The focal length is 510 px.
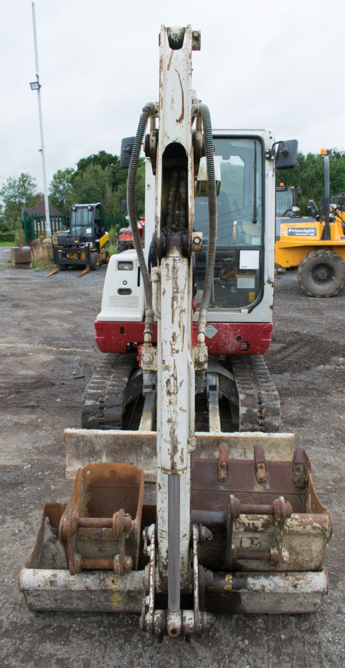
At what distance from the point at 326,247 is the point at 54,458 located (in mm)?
10051

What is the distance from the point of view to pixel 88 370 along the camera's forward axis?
22.5ft

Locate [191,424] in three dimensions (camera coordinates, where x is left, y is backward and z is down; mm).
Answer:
(-78, -2113, 371)

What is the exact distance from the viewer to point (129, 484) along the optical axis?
2.97m

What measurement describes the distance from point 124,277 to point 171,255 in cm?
253

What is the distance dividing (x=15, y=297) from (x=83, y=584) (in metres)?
11.3

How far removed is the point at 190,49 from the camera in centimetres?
212

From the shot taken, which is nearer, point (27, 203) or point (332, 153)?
point (332, 153)

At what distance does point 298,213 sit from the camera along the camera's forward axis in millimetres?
28562

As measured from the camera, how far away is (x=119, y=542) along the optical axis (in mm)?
2410

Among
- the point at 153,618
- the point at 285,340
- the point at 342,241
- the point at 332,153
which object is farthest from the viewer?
the point at 332,153

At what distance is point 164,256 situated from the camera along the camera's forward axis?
2.12 meters

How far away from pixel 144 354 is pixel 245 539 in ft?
3.44

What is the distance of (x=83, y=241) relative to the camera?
18250 millimetres

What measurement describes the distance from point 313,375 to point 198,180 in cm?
420

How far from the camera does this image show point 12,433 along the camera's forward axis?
489cm

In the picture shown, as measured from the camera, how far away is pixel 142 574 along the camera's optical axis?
8.22 ft

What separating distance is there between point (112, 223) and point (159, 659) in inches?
950

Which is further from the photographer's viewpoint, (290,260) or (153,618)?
(290,260)

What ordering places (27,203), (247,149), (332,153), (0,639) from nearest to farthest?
(0,639) → (247,149) → (332,153) → (27,203)

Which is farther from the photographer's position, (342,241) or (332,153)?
(332,153)

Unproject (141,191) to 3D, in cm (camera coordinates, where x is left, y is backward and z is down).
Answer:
(182, -3041, -846)

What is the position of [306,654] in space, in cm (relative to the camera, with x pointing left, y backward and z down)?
(-64, -246, 153)
